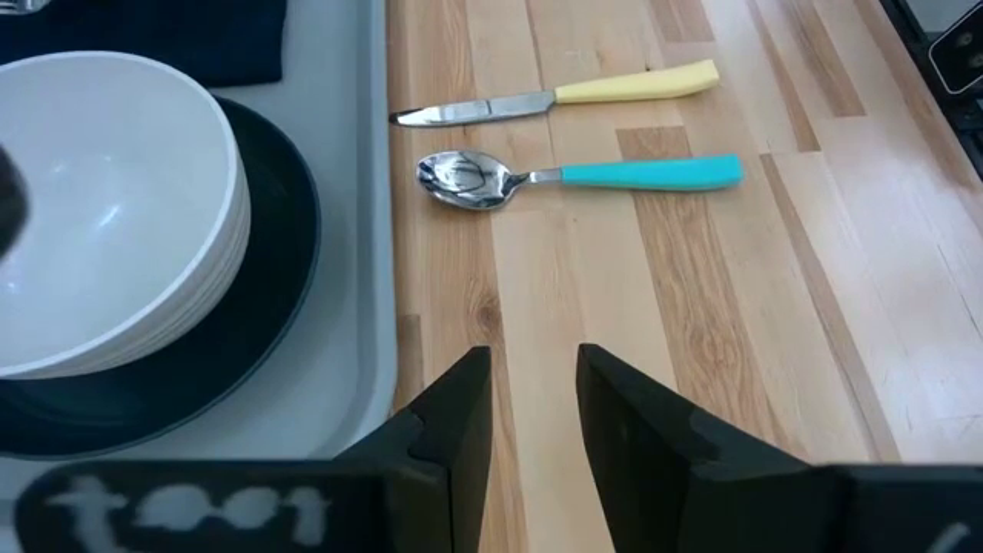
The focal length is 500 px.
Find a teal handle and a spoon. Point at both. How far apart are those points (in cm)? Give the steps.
Teal handle: pixel (701, 174), depth ≈ 30.1 cm
Spoon: pixel (466, 177), depth ≈ 28.9 cm
Offset across the image ≈ 14.2 cm
Depth offset = 30.1 - 28.9 = 1.2 cm
Straight-line distance = √(offset across the image² + depth offset²) = √(14.2² + 1.2²) = 14.3 cm
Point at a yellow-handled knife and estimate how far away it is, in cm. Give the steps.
Position in the image: (667, 83)
Opposite edges: (411, 125), (717, 74)
Size in the image = √((717 - 411)² + (125 - 74)²) = 310 px
Actual size ≈ 20.5 cm
Depth = focal length × actual size / size in the image = 500 × 20.5 / 310 = 33.1 cm
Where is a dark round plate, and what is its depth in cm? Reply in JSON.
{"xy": [94, 413], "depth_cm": 22.2}
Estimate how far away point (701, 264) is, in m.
0.289
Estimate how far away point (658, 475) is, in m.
0.068
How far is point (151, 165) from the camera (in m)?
0.252
